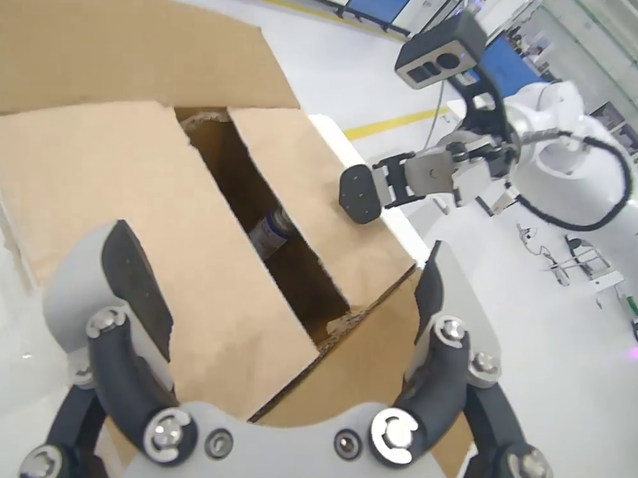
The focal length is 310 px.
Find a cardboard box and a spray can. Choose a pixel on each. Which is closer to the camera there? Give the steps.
Cardboard box: pixel (150, 111), depth ≈ 23.8 cm
Spray can: pixel (275, 229), depth ≈ 34.1 cm
Comparison: 23.8 < 34.1
Answer: cardboard box
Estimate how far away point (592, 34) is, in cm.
440.9
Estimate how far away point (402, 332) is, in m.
0.27
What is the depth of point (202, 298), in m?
0.18
